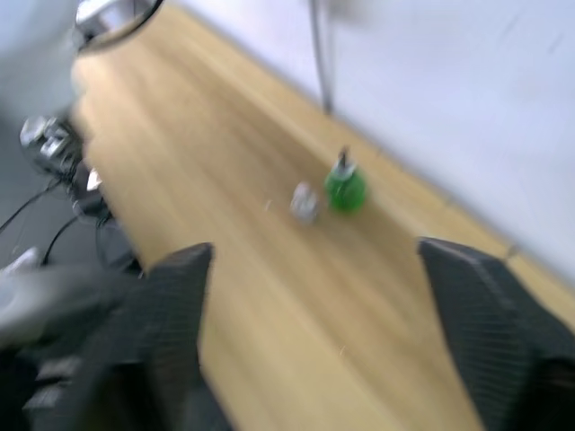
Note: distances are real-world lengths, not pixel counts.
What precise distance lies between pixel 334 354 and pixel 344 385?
0.084 feet

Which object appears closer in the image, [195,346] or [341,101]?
[195,346]

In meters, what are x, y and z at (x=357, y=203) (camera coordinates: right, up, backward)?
(0.073, 0.010, -0.370)

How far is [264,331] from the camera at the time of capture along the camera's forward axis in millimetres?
318

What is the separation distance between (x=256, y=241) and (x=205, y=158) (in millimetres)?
149

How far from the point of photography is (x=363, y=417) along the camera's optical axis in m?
0.269

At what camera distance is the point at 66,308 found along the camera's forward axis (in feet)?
1.416

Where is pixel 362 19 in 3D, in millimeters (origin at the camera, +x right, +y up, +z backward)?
(80, 209, -373)

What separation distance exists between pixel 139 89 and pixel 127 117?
0.064 meters

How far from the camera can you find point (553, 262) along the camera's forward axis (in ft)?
1.060

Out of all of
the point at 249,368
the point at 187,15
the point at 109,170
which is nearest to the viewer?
the point at 249,368

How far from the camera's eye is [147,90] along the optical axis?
1.831 ft

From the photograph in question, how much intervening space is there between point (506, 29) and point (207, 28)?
0.520 m

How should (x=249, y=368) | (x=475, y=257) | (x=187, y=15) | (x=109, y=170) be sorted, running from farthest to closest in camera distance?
(x=187, y=15) → (x=109, y=170) → (x=249, y=368) → (x=475, y=257)

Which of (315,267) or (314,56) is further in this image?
(314,56)

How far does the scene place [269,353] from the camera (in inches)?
12.08

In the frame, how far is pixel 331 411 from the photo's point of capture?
27.4 cm

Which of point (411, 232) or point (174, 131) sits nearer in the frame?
point (411, 232)

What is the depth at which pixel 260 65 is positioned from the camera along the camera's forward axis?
537mm

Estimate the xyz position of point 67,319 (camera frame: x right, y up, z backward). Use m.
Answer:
(-0.277, -0.133, -0.434)

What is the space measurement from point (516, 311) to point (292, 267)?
0.288 meters

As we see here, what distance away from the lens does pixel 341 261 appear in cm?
34.3

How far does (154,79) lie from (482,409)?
2.040ft
